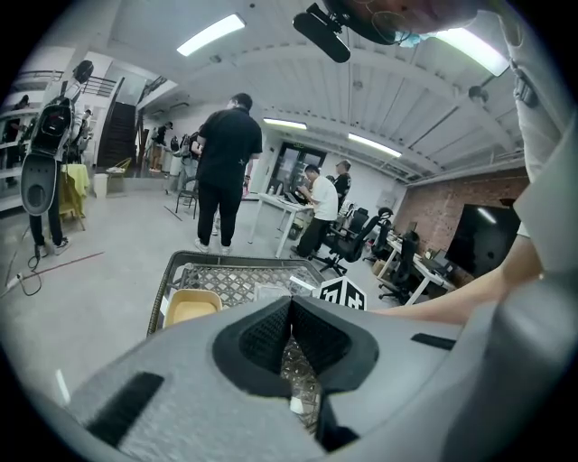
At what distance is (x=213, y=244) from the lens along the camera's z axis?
165.1 cm

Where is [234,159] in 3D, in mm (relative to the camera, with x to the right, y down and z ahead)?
(-485, -620, 1076)

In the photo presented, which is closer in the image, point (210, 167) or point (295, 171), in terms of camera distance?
point (210, 167)

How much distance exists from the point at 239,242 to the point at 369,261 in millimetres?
3106

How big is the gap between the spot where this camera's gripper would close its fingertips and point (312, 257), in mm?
2138

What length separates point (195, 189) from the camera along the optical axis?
6.968 ft

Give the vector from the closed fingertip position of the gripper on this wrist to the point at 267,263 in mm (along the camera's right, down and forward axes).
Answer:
(-101, 95, 462)

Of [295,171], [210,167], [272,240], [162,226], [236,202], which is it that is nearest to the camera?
[210,167]

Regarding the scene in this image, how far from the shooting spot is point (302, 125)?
270.1cm

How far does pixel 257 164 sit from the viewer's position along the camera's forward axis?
4152 millimetres

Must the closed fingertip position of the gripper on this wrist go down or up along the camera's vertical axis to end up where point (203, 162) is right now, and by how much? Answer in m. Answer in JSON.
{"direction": "up", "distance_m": 0.653}

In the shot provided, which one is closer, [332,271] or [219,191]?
[219,191]

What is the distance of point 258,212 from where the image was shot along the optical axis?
185.1 cm

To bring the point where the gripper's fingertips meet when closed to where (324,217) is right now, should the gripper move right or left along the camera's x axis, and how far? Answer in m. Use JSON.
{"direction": "right", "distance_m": 0.450}

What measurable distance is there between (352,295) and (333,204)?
1644 mm

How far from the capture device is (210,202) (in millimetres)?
1188

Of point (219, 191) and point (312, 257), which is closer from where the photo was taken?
point (219, 191)

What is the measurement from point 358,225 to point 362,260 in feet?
4.798

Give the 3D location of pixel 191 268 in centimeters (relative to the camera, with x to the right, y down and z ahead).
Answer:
(-32.1, 12.9, 38.5)

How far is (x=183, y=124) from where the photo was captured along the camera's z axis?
124.50 inches

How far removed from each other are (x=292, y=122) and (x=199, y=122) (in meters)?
2.880

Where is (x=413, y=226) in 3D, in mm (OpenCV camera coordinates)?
(2501, -70, 2203)

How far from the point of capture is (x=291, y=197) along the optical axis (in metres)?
2.089

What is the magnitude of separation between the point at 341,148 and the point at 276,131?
89.65 inches

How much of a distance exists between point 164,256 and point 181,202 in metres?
1.858

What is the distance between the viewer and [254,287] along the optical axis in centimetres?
42.9

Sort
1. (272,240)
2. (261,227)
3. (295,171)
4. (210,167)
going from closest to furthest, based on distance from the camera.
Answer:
(210,167) < (272,240) < (261,227) < (295,171)
